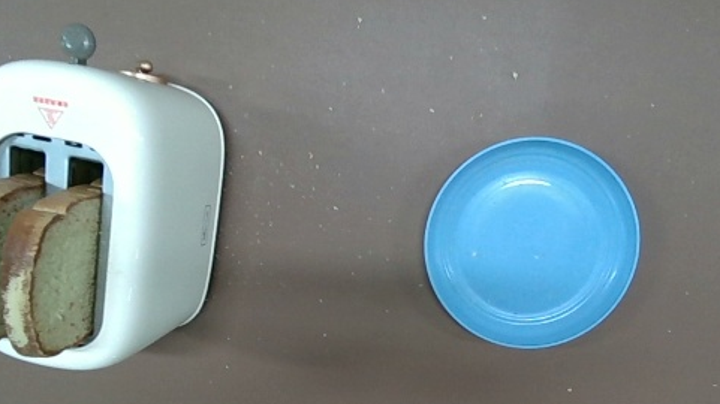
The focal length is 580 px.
How wide is the blue plate from the gripper's point of view? Use centimeters.
=> about 19.7 centimetres
